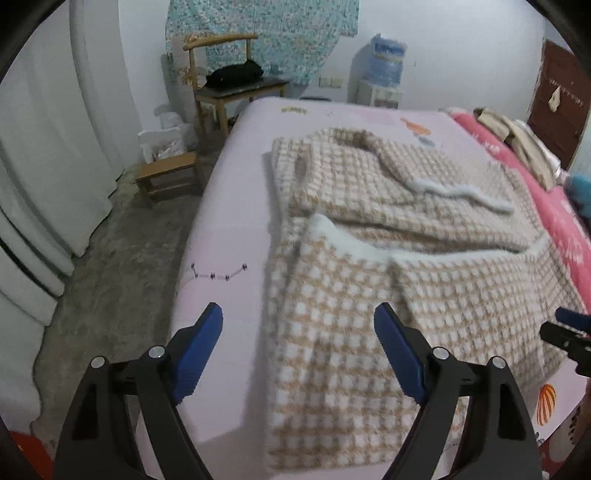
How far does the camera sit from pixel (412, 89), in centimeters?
120
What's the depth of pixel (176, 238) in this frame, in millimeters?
788
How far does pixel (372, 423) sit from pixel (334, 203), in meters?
0.17
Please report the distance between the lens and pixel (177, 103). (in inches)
47
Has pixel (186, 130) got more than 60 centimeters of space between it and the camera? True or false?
True
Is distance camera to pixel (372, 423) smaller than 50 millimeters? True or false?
False
